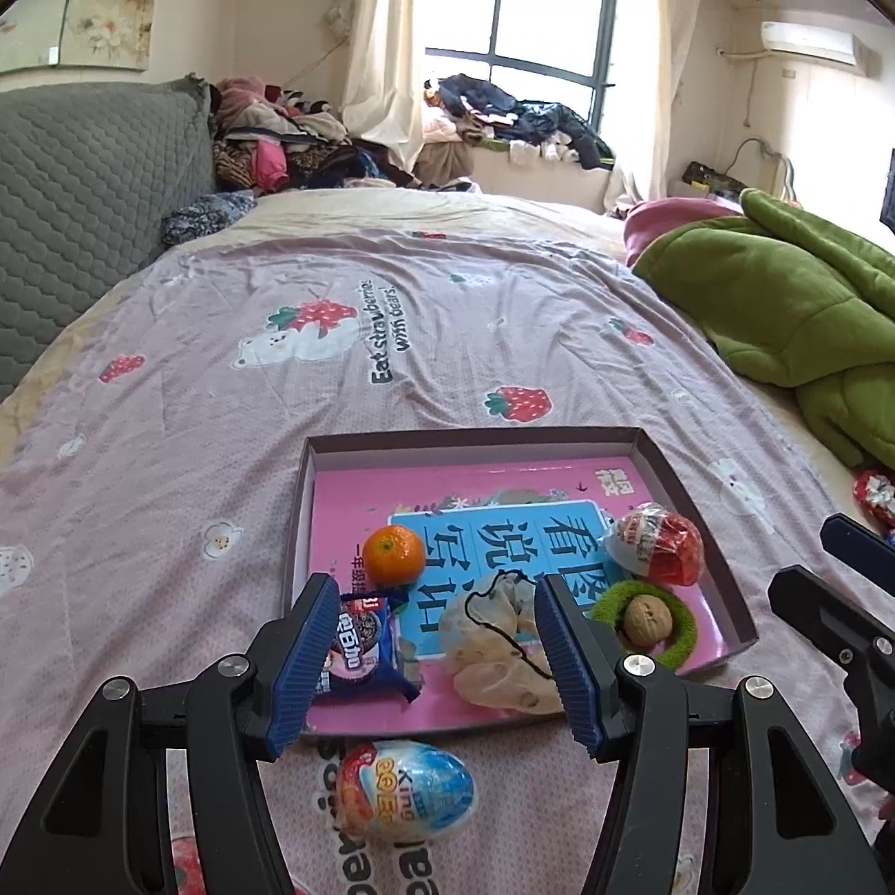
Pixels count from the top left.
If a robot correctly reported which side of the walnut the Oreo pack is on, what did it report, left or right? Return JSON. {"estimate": "left"}
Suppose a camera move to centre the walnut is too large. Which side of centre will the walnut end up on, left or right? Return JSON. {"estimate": "left"}
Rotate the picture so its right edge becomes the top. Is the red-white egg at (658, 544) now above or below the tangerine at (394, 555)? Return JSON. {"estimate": "above"}
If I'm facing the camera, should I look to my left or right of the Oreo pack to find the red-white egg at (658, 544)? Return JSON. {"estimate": "left"}
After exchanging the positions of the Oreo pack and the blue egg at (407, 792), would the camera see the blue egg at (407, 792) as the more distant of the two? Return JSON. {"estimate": "yes"}
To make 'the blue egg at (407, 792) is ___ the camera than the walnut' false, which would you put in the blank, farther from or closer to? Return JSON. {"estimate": "farther from"}
